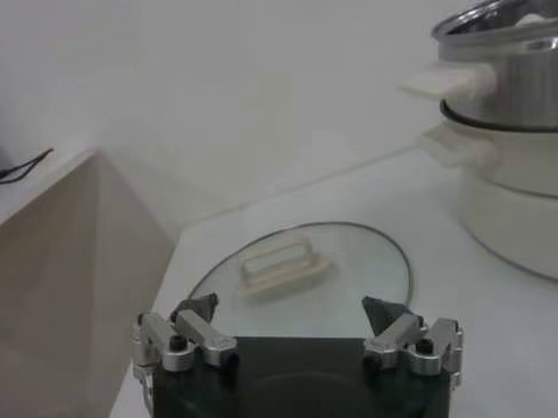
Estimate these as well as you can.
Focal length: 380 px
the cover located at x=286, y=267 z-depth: 41.5 cm
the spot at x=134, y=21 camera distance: 56.3 cm
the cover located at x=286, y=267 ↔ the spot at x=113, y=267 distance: 48.5 cm
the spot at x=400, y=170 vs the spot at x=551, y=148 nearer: The spot at x=551, y=148
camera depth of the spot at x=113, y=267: 75.2 cm
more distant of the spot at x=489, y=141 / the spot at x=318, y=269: The spot at x=318, y=269
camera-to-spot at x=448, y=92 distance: 27.8 cm
